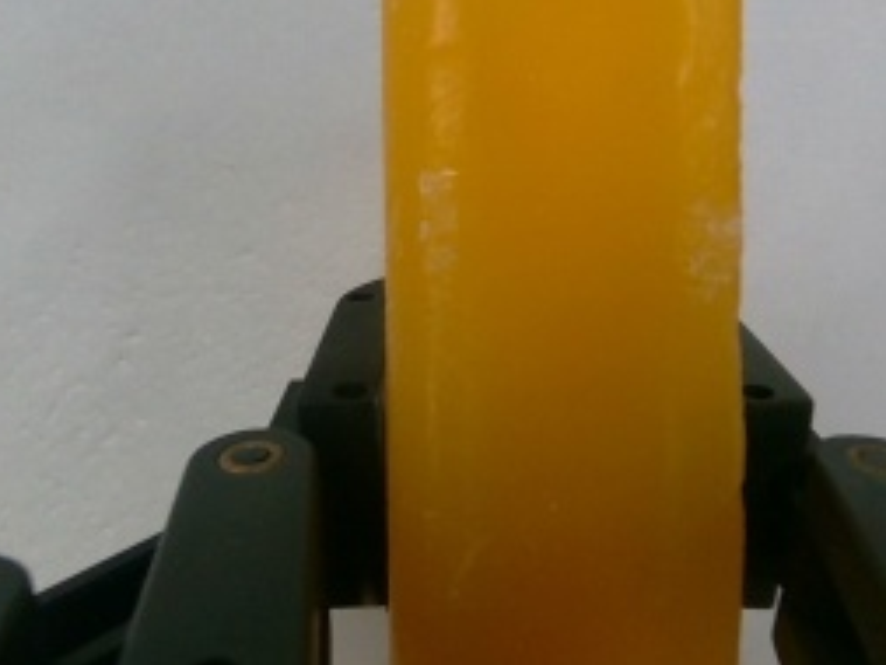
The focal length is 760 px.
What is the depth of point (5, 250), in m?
0.128
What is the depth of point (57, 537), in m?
0.129
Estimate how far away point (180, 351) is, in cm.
12.9
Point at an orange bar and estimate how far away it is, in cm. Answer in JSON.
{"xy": [562, 40], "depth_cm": 6.9}
